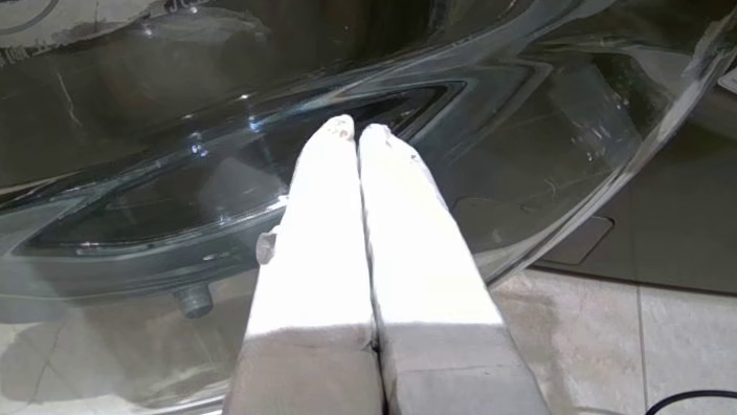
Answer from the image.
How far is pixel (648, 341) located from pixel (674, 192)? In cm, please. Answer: 21.8
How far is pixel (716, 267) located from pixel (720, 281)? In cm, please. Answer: 3.5
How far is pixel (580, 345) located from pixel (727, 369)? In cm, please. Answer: 16.1
